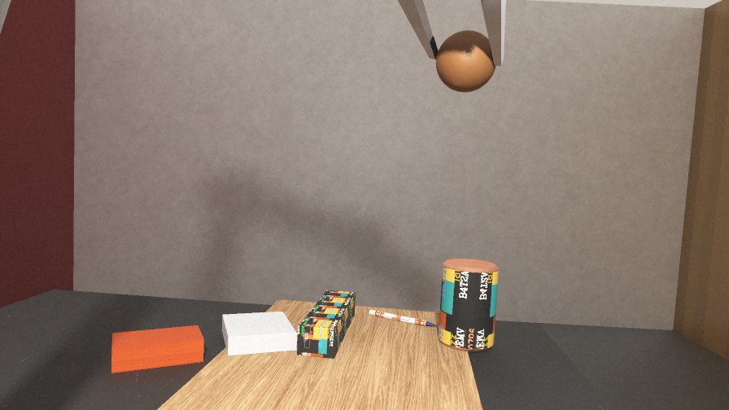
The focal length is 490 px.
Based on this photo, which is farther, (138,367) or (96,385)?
(138,367)

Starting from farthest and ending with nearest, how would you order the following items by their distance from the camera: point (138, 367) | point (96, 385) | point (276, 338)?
point (276, 338) > point (138, 367) > point (96, 385)

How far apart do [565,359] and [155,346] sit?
1.644 ft

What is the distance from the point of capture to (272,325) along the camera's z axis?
24.91 inches

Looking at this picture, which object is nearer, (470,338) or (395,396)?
(395,396)

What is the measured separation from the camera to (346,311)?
673mm

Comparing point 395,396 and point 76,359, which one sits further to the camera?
point 76,359

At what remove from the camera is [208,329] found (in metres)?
0.68

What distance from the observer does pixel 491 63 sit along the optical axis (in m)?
0.53

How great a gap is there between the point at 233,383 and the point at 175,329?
0.411ft

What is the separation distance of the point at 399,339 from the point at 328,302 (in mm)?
113

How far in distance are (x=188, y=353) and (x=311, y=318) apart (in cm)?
15.0

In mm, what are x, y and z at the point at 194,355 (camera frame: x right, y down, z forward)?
(-194, 173, 565)

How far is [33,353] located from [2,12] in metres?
0.48

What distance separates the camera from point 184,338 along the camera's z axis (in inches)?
22.33

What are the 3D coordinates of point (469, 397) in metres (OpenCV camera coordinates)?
(0.109, 0.199, 0.510)

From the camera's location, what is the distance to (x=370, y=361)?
0.59 metres

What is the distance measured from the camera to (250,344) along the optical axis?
23.33 inches

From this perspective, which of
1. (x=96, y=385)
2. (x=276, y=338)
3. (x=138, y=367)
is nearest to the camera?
(x=96, y=385)

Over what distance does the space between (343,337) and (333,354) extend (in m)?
0.07

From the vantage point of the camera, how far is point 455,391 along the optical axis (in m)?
0.52

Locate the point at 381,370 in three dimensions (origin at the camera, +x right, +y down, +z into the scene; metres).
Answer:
(0.019, 0.190, 0.566)

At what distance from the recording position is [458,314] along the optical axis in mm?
637
